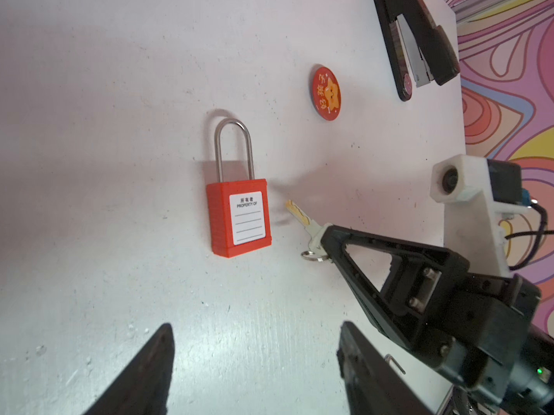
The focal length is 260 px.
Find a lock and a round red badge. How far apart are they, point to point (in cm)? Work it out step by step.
Lock: pixel (237, 199), depth ≈ 16.9 cm
Round red badge: pixel (325, 89), depth ≈ 25.7 cm
Difference across the image ≈ 12.7 cm
Depth difference = 25.7 - 16.9 = 8.8 cm
Distance = sqrt(difference across the image^2 + depth difference^2) = sqrt(12.7^2 + 8.8^2) = 15.5 cm
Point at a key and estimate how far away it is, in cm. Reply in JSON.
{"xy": [313, 229], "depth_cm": 20.2}
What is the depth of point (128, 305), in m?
0.144
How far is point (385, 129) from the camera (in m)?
0.348
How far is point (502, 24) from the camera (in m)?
0.588
